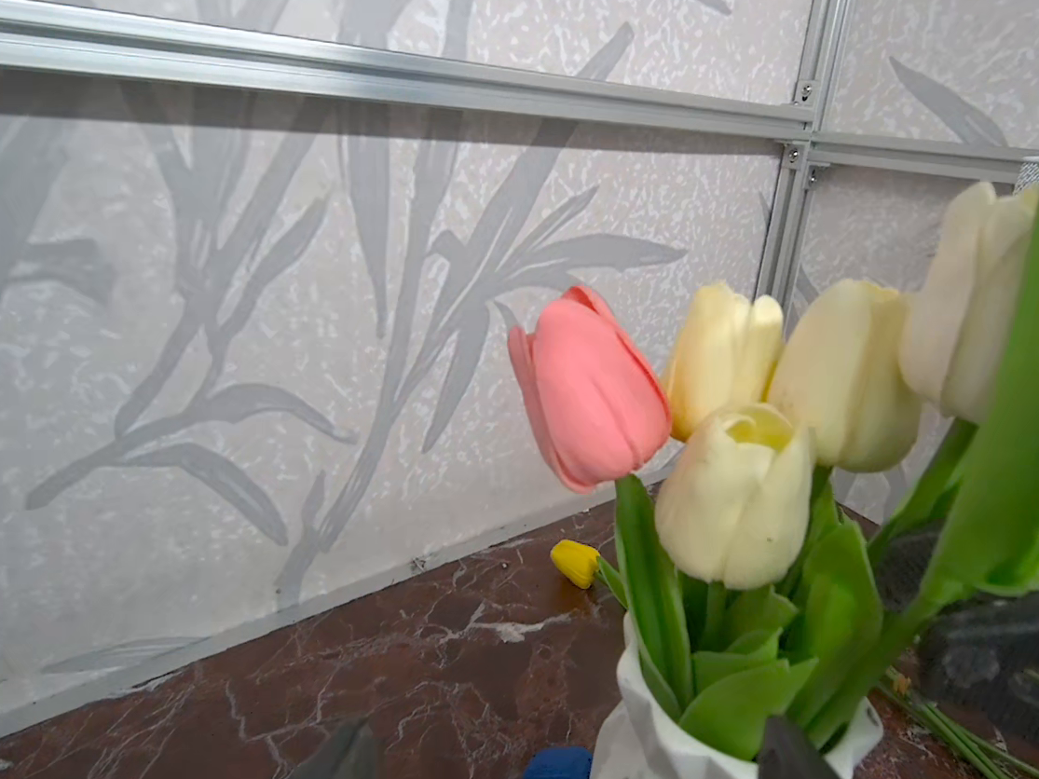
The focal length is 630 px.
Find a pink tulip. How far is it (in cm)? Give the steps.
Pixel: (597, 407)
Endpoints: (537, 324), (635, 469)
Size in the image = √((635 - 537)² + (469 - 324)²) = 175 px
True size ≈ 4.0 cm
Depth = focal length × true size / size in the image = 630 × 4.0 / 175 = 14.4 cm
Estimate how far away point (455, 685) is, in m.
0.464
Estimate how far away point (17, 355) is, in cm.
37.9
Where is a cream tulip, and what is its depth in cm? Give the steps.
Pixel: (733, 500)
Endpoints: (699, 579), (782, 415)
Size in the image = √((782 - 699)² + (579 - 415)²) = 184 px
True size ≈ 4.0 cm
Depth = focal length × true size / size in the image = 630 × 4.0 / 184 = 13.7 cm
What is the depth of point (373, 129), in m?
0.465
